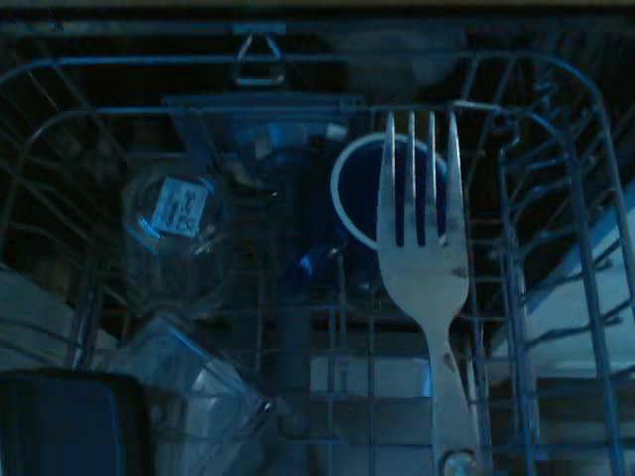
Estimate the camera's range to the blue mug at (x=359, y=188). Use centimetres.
39.3 cm.
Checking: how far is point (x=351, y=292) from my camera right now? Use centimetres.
42.7 cm.
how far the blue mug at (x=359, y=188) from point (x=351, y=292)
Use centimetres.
7.9 cm.
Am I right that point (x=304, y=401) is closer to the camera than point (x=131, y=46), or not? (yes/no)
No.
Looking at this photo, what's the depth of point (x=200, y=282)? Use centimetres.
38.8 cm.
